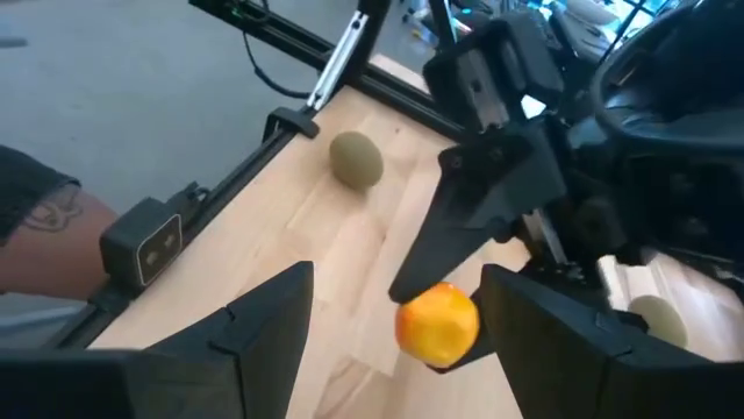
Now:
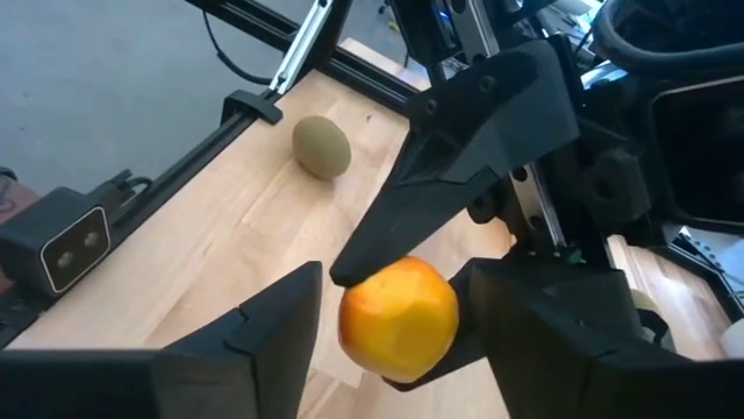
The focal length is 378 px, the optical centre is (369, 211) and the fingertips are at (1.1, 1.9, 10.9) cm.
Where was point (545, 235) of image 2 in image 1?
[550, 256]
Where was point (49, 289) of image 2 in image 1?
[138, 282]
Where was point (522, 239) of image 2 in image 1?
[535, 256]
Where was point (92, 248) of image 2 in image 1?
[169, 249]
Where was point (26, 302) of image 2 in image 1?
[120, 292]
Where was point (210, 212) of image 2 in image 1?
[259, 218]
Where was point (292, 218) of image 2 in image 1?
[330, 224]
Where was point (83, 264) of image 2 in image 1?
[162, 262]
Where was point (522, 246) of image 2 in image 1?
[534, 262]
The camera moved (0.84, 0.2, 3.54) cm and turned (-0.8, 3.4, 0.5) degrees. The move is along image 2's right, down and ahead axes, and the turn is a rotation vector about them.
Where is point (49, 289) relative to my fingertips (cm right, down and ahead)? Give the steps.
In image 1: (138, 282)
Lens distortion: small
Without the rotation = (138, 282) rotated by (0.8, -3.4, -0.5) degrees = (107, 281)
Shift in x = 107 - 49 = 58 px
Pixels from centre = 107 - 369 = -262 px
Depth = (focal length · move right - pixels from centre · move ahead) / shift = (378 · 0.84 - (-262) · 3.54) / 58 = (317.52 - (-927.48)) / 58 = 1245 / 58 = 21.5 cm
Right of the camera ≈ -18.4 cm
Down from the camera ≈ 4.4 cm
From the fingertips = (right, down, depth) - fingertips = (-18.4, 4.4, 21.5) - (1.1, 1.9, 10.9) = (-19.5, 2.5, 10.6) cm
Between the fingers? no
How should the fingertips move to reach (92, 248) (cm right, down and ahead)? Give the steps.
In image 1: (169, 249)
Lens distortion: small
Without the rotation = (169, 249) rotated by (0.8, -3.4, -0.5) degrees = (140, 247)
Shift in x = 140 - 92 = 48 px
Pixels from centre = 140 - 369 = -229 px
Depth = (focal length · move right - pixels from centre · move ahead) / shift = (378 · 0.84 - (-229) · 3.54) / 48 = (317.52 - (-810.66)) / 48 = 1128.18 / 48 = 23.5 cm
Right of the camera ≈ -17.4 cm
Down from the camera ≈ 2.3 cm
From the fingertips = (right, down, depth) - fingertips = (-17.4, 2.3, 23.5) - (1.1, 1.9, 10.9) = (-18.5, 0.4, 12.6) cm
Between the fingers? no
